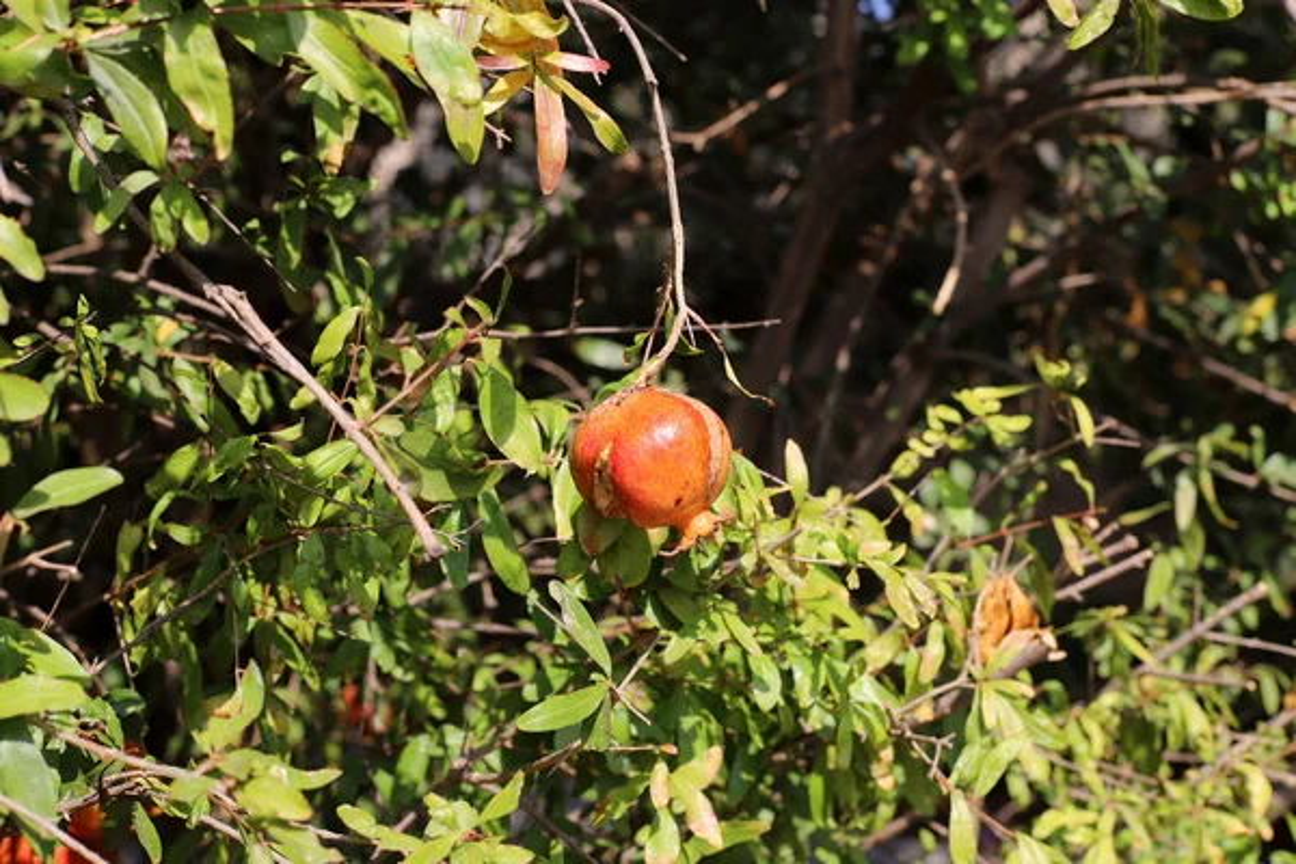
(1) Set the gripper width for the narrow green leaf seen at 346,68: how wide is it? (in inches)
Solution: ~0.7 inches
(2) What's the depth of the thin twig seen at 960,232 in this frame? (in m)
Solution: ~1.837 metres
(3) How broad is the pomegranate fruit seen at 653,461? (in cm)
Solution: ~6.8 centimetres
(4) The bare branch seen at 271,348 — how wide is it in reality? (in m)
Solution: ~0.008 metres
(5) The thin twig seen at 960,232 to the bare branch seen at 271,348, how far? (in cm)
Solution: ~85.8 centimetres
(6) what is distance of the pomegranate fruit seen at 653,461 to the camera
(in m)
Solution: ~1.060 metres
